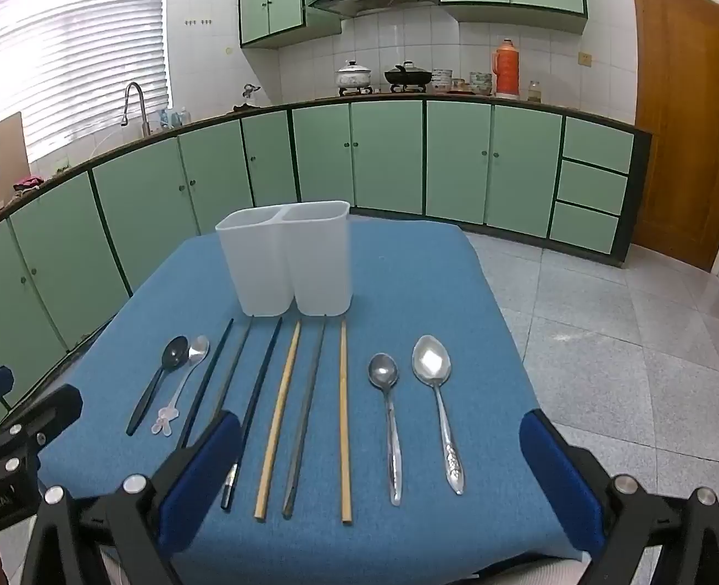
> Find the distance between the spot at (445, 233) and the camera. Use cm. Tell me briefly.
I'd say 59.1 centimetres.
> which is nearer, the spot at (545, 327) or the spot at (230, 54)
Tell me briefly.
The closer one is the spot at (545, 327).
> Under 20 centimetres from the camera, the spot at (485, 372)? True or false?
False
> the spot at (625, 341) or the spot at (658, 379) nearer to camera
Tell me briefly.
Going with the spot at (658, 379).
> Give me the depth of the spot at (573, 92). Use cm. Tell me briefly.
151.4 centimetres.
